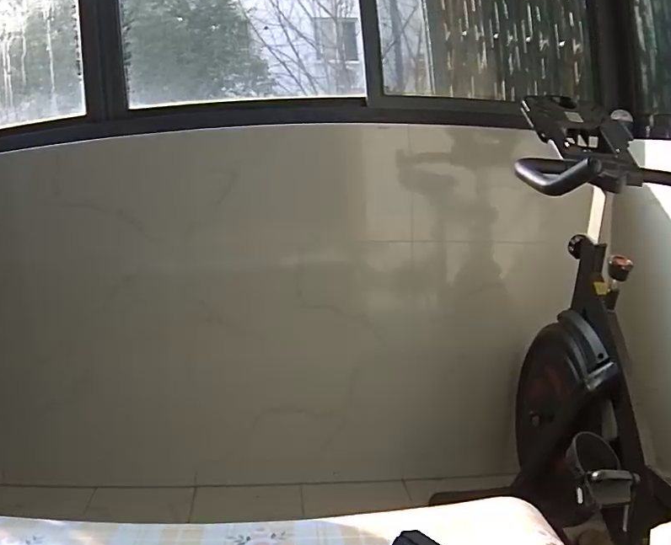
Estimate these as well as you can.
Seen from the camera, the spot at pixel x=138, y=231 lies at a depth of 5.5 ft.
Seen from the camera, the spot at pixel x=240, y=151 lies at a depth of 5.5 ft.
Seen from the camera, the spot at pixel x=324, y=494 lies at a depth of 6.1 ft.
